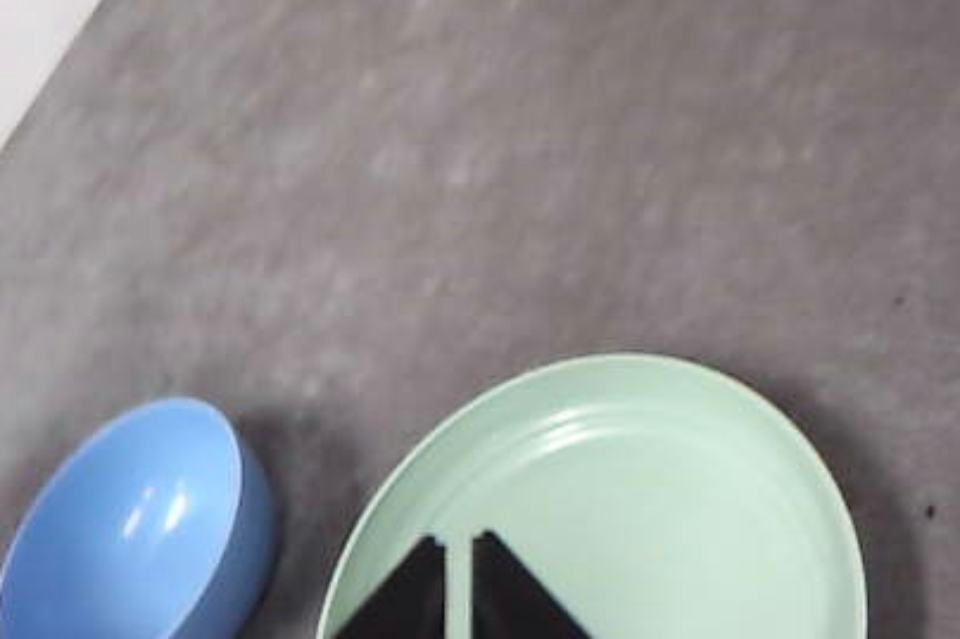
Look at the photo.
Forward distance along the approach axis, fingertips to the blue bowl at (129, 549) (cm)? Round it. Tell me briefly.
Something like 33 centimeters.
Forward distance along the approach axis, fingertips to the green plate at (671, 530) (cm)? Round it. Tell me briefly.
Something like 22 centimeters.
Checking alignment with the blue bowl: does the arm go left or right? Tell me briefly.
Left.
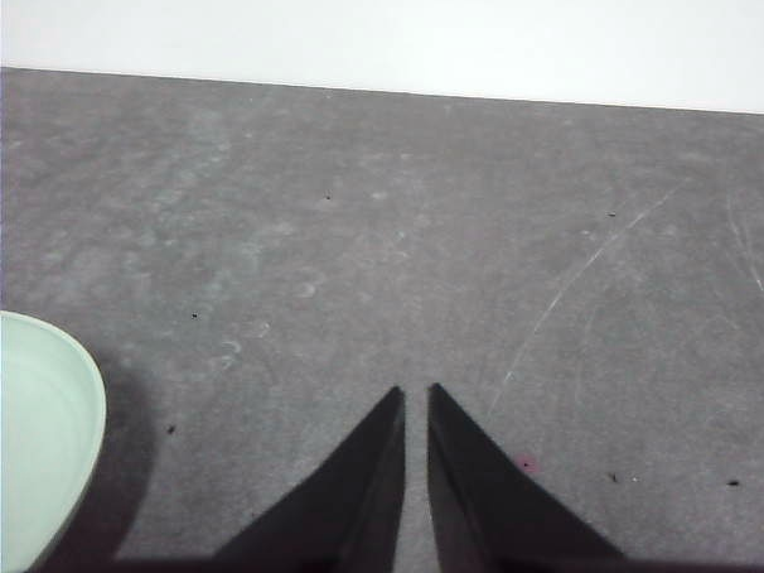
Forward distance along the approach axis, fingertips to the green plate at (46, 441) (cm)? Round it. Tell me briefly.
Something like 10 centimeters.
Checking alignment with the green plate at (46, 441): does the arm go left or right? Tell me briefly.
Left.
